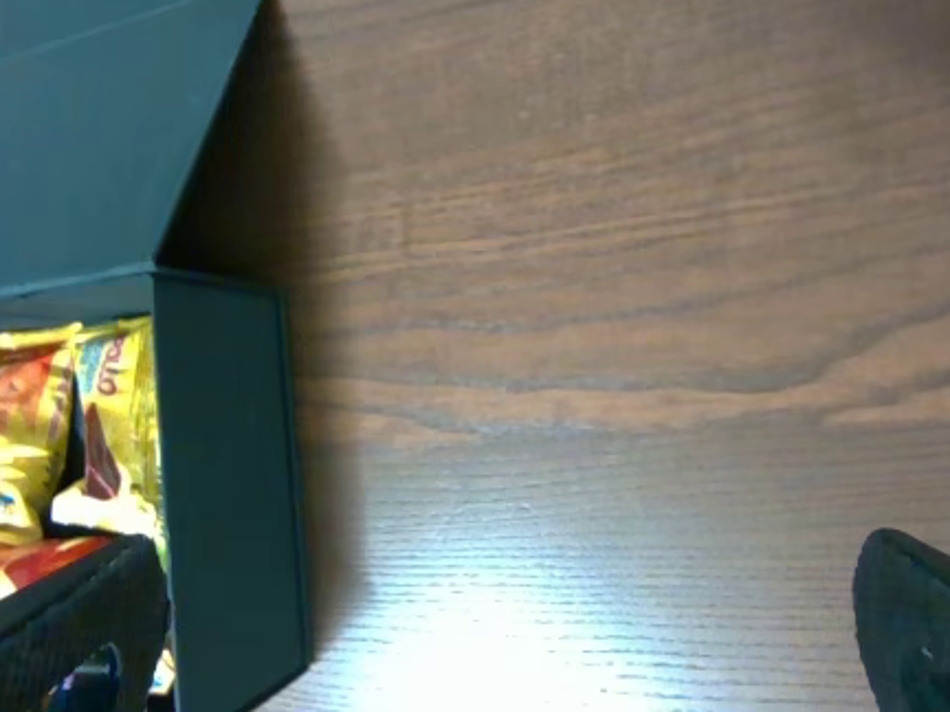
If the gripper needs to reach the yellow Apollo packet at x=14, y=365, does it go left or right from the camera's viewpoint?
Options: left | right
Answer: left
Splitting the image down the middle and listing items per half, on which half's list, left or right, does the yellow Apollo packet at x=14, y=365 appear?
Options: right | left
Answer: left
